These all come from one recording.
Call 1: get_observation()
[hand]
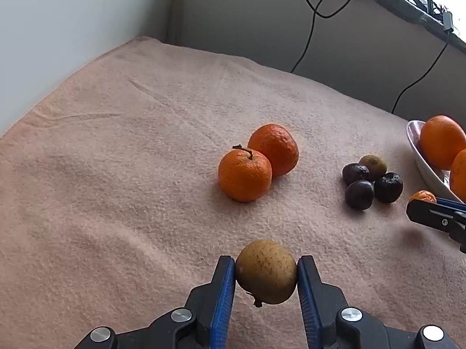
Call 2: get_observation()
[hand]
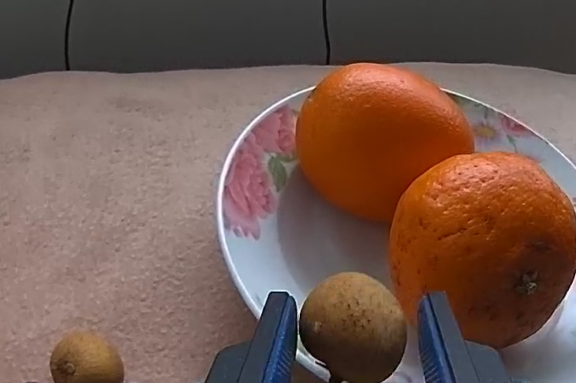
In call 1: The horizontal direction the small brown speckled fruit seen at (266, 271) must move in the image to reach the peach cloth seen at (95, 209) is left.
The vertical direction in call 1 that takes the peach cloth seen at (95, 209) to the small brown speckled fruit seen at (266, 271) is down.
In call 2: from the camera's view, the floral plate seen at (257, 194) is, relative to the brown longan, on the left.
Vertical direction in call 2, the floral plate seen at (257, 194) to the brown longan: down.
